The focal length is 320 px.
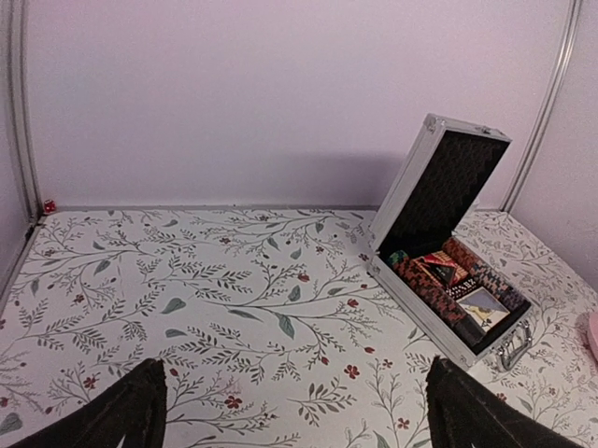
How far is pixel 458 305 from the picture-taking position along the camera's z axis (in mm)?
362

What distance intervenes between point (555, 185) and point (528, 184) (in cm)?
9.6

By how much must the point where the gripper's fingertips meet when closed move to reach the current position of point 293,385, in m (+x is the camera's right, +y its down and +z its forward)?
(-0.002, 0.110, 0.190)

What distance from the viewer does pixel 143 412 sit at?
0.252ft

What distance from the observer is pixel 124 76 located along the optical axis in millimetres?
393

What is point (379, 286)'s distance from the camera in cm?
43.7

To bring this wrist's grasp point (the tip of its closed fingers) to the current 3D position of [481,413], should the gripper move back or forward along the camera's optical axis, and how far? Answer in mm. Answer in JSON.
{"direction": "back", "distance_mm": 35}

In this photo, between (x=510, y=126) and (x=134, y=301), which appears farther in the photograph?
(x=510, y=126)

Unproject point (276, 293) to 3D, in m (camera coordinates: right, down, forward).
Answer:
(-0.025, 0.092, 0.389)

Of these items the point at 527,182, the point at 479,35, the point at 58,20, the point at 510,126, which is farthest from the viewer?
the point at 527,182

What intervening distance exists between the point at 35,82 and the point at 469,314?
70.1 cm

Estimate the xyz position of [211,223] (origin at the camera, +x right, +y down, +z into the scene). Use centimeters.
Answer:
(-13.2, 0.6, 48.9)

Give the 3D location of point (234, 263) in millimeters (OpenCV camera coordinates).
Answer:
(-83, 59, 419)

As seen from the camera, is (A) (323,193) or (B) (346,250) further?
(A) (323,193)

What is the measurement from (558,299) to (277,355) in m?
0.575

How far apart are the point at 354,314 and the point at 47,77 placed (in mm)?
560

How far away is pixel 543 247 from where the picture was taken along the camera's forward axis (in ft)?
2.163

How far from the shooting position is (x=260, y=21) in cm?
40.9

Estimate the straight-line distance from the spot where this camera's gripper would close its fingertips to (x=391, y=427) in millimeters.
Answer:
238

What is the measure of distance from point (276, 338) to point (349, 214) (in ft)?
1.076

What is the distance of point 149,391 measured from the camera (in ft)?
0.264

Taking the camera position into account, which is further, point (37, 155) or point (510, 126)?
point (510, 126)

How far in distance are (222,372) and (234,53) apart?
0.425 meters

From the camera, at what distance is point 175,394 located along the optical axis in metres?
0.248

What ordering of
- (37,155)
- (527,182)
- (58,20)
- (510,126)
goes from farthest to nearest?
1. (527,182)
2. (510,126)
3. (37,155)
4. (58,20)

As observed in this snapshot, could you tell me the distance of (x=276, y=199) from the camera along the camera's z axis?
0.592 metres

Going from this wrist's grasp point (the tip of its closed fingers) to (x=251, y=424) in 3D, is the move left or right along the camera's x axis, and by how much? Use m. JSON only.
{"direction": "left", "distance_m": 0.039}
